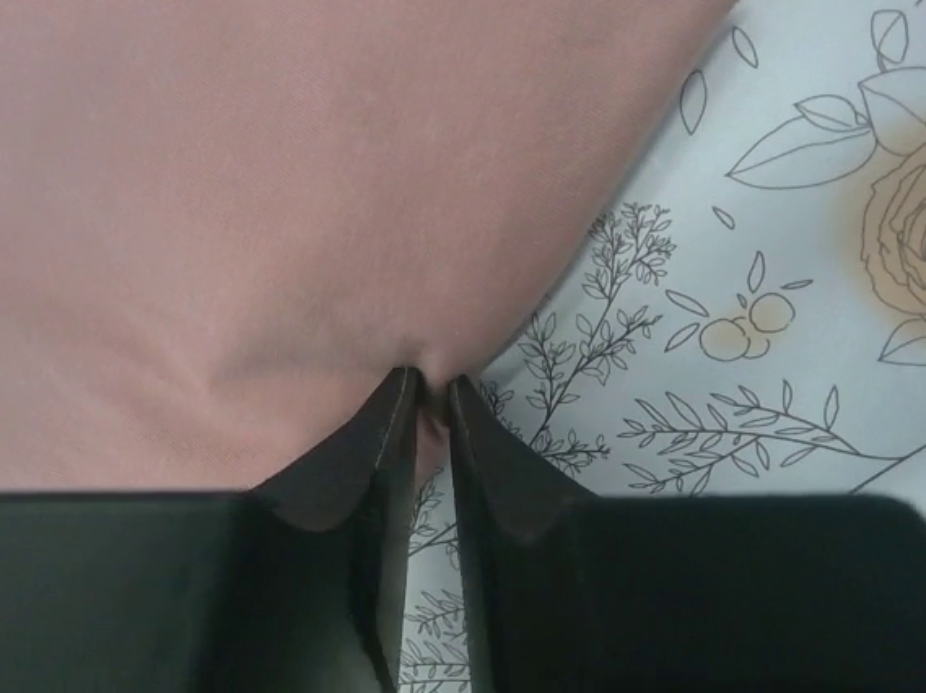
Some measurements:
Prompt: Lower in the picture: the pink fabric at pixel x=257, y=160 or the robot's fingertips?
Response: In the picture, the robot's fingertips appear lower than the pink fabric at pixel x=257, y=160.

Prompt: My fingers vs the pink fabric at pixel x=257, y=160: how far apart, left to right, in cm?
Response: 4.0 cm left to line up with the pink fabric.

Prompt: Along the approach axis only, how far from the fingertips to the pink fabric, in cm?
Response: 3.9 cm along the approach axis.

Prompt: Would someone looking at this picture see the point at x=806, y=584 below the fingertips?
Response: Yes.

